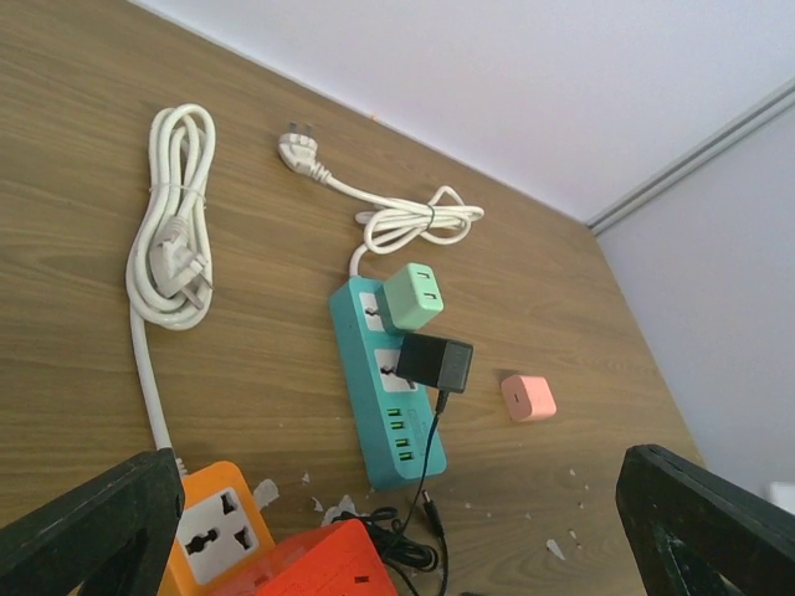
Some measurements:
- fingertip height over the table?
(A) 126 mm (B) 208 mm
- B
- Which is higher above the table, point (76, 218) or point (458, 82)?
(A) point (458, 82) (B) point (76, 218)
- A
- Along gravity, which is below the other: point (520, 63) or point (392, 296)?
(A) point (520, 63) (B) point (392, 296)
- B
